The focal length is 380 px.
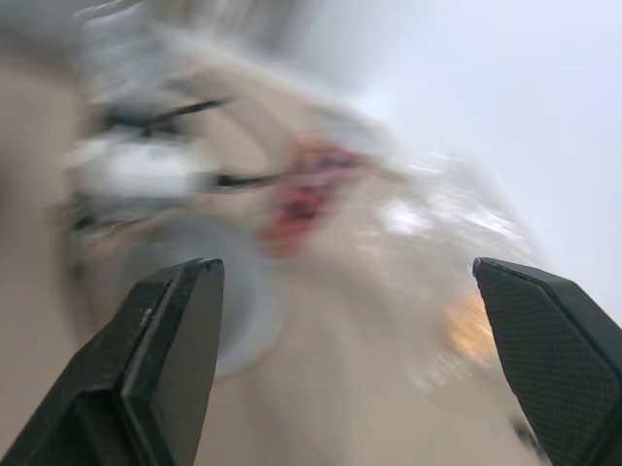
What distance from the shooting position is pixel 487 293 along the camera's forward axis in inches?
3.80

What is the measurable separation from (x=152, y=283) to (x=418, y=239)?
1.517 feet

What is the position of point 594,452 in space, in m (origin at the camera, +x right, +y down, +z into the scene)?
(0.046, 0.036, 0.061)

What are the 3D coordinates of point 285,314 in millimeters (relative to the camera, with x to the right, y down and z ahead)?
(-24, 70, 334)

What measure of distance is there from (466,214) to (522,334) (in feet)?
1.453

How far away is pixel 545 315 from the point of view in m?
0.072

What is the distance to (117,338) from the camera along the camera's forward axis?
6.0 centimetres

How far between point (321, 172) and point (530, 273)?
275 mm

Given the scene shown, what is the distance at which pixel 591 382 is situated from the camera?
6.1 cm

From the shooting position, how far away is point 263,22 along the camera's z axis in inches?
33.52

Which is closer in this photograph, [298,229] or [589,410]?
[589,410]

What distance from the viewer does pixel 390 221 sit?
1.744 feet

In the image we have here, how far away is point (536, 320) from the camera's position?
75mm

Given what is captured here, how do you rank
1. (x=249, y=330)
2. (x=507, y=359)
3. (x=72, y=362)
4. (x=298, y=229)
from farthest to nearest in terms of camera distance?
(x=298, y=229), (x=249, y=330), (x=507, y=359), (x=72, y=362)

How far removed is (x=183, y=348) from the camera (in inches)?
2.59

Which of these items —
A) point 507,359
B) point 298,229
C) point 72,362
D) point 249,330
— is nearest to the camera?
point 72,362

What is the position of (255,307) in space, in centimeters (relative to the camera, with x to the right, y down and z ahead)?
(-4.8, 6.2, 32.1)

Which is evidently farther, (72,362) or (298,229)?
(298,229)

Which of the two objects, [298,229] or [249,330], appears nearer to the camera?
[249,330]

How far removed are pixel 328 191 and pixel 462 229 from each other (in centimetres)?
21.6

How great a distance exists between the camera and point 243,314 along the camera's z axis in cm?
31.0

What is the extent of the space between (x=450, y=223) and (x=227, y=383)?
35.6 centimetres

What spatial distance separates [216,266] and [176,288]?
0.022 metres
